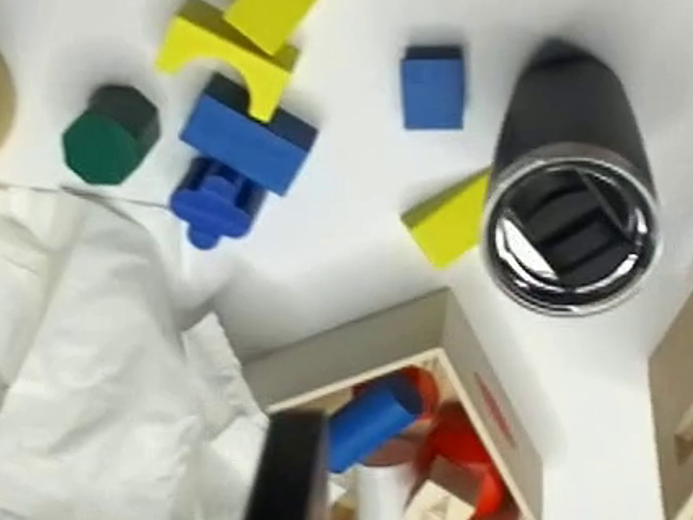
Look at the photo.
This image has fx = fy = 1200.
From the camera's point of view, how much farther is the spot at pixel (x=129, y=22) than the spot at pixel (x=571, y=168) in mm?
147 millimeters
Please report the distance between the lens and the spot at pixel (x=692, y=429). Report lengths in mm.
566 millimeters
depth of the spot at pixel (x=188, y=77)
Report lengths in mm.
617 millimeters
